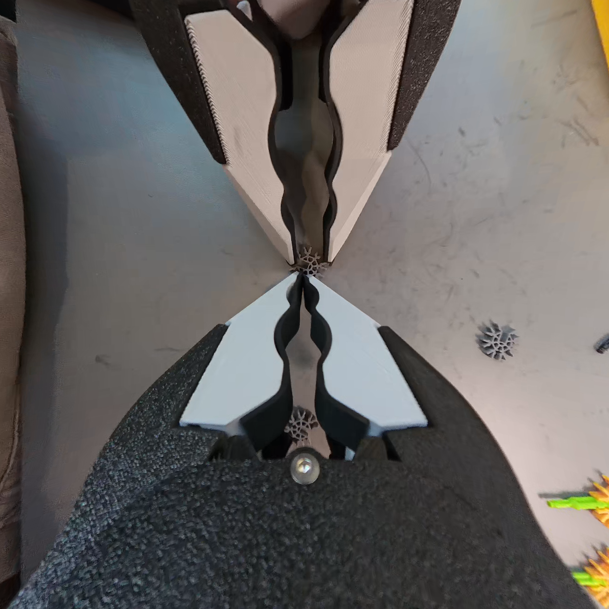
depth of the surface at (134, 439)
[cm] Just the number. 6.0
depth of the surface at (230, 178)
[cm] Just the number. 11.0
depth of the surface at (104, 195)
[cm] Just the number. 15.5
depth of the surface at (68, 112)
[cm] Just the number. 15.1
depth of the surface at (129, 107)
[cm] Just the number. 15.1
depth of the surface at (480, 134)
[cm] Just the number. 15.2
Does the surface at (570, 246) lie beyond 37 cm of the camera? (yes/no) no
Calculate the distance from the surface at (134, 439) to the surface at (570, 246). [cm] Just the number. 23.3
